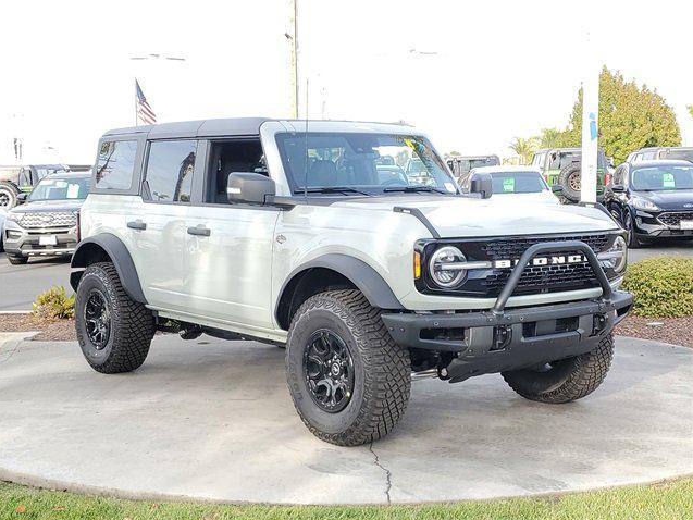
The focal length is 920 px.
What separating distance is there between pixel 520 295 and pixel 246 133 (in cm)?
232

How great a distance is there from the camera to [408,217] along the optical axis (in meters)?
5.02

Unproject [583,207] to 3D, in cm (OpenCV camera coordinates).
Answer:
(153, -34, 594)

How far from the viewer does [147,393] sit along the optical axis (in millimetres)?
6749

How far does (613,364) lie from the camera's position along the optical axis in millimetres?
7521

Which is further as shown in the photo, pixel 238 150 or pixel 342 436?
pixel 238 150

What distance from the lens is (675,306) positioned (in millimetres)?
9432

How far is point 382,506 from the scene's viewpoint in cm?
441

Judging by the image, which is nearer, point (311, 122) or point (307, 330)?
point (307, 330)

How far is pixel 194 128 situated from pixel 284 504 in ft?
10.7

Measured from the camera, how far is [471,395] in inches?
261

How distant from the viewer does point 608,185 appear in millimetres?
19519

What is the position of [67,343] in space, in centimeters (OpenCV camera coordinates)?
(-268, 80, 884)

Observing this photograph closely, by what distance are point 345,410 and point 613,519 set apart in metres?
1.63

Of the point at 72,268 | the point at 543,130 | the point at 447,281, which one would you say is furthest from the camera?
the point at 543,130

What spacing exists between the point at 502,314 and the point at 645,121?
49.5 meters

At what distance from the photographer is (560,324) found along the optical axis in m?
5.24

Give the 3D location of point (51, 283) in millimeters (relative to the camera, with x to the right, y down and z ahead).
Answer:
(-4628, 367, 14427)

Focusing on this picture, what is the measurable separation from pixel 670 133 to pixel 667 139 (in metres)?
0.50

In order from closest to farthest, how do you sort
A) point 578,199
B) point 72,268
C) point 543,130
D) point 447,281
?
1. point 447,281
2. point 72,268
3. point 578,199
4. point 543,130

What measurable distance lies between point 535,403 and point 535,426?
2.04 feet

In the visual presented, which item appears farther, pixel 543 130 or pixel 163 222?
pixel 543 130

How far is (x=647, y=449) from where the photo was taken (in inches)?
208
